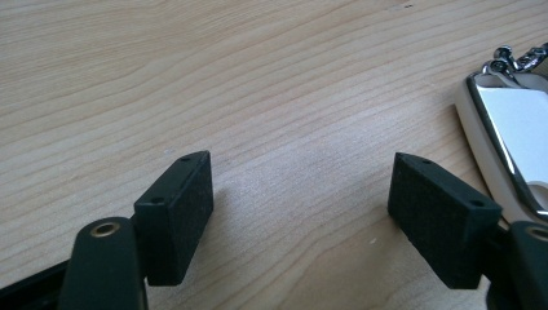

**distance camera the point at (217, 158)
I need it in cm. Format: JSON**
{"value_cm": 15.3}

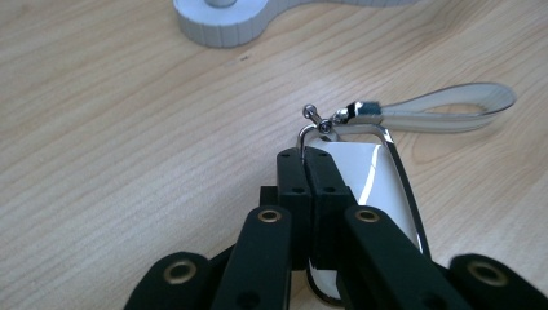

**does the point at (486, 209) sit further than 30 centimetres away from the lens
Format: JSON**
{"value": false}

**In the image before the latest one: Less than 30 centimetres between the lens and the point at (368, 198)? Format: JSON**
{"value": true}

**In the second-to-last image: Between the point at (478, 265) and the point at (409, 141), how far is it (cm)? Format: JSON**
{"value_cm": 10.3}

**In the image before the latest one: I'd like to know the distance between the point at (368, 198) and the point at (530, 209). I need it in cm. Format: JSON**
{"value_cm": 6.5}

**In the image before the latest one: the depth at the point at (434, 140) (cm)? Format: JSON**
{"value_cm": 16.7}

